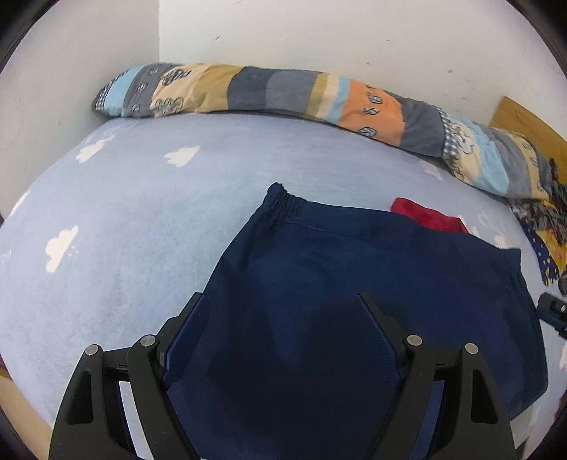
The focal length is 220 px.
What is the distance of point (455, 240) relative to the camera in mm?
270

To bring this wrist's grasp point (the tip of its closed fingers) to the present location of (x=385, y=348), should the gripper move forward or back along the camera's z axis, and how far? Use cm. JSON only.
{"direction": "back", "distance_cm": 5.9}

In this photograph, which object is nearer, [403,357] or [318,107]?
[403,357]

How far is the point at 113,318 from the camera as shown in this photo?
0.173 meters

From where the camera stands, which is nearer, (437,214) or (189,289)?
(189,289)

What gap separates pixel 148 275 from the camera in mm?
213

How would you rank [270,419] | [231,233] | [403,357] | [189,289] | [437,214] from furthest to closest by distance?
[437,214] > [231,233] > [189,289] > [270,419] > [403,357]

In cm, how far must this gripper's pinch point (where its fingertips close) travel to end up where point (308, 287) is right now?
9.0

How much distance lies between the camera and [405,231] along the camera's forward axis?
0.892 feet

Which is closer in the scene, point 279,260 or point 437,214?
point 279,260

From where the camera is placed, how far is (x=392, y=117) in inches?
17.57

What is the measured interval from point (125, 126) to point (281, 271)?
2.373 feet

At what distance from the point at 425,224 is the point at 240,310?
29.8cm

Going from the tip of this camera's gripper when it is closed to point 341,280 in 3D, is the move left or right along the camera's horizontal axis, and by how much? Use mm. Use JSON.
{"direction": "right", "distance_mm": 63}

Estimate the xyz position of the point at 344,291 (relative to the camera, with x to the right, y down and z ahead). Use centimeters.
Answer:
(6.5, 5.6, 21.3)

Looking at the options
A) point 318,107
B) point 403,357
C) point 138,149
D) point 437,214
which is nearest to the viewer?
point 403,357

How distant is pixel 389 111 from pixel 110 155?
725mm

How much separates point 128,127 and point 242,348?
73.2 cm

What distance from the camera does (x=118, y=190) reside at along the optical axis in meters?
0.306

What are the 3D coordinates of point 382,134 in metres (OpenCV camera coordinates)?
(0.261, -0.268, 0.479)

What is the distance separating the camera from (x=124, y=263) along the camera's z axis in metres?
0.219

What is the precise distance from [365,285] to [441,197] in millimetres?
332

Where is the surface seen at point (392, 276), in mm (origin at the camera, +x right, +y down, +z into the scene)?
(129, 46, 227)

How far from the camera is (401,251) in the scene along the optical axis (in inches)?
9.97

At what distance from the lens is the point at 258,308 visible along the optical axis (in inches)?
7.57

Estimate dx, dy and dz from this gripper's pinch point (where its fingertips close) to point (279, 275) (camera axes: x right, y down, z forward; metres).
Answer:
(-0.002, 0.004, 0.088)

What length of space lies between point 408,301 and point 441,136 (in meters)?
0.470
